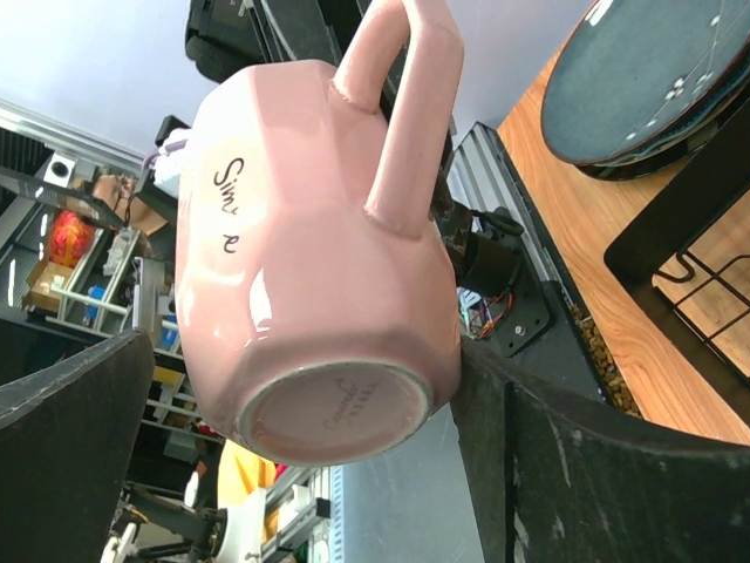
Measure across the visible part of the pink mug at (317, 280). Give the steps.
Actual size: about 11.5 cm
Edge pixels: (316, 465), (320, 61)
Apparent size = sqrt((320 - 316)^2 + (465 - 61)^2) = 404 px
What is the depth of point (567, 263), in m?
0.502
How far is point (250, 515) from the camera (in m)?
1.024
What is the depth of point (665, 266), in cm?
37.1
